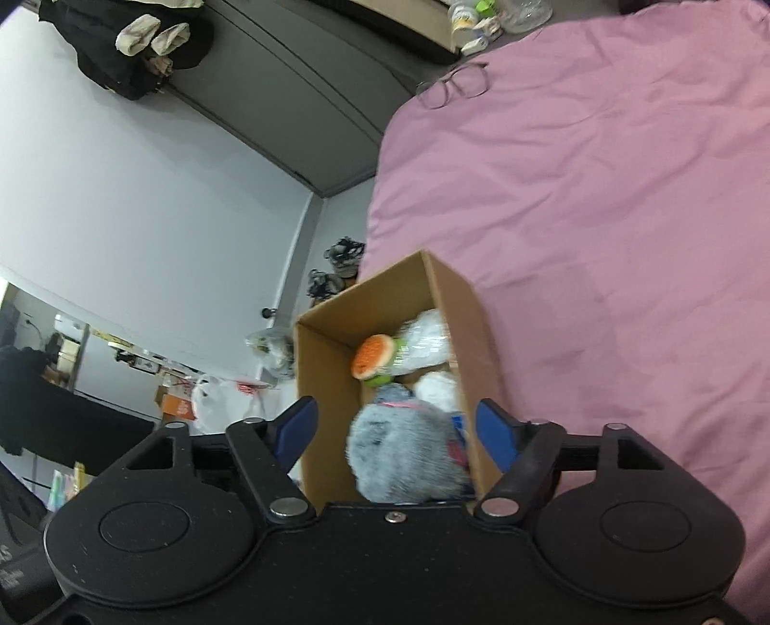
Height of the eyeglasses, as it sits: 31 millimeters
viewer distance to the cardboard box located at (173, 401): 1450 millimeters
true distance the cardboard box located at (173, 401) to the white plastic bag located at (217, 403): 468 millimeters
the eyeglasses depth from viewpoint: 452 millimeters
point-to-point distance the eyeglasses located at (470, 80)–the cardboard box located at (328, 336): 430 millimeters
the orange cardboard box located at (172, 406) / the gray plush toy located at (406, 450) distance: 1651 millimeters
